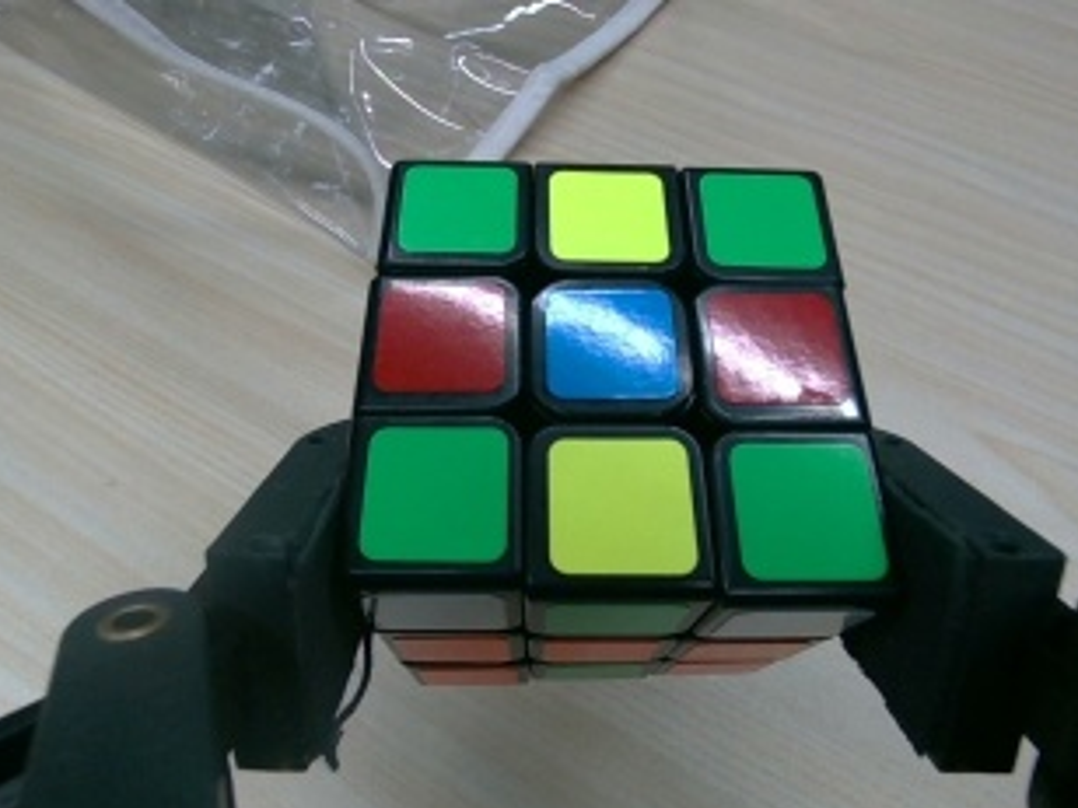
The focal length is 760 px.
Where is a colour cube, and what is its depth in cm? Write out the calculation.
Position in the image: (617, 501)
Opposite edges: (355, 423), (866, 423)
Apparent size = 866 - 355 = 511 px
Real size ≈ 5.5 cm
Distance = focal length · real size / apparent size = 760 · 5.5 / 511 = 8.2 cm
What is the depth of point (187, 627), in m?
0.063
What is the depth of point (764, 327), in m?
0.086
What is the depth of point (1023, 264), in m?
0.247
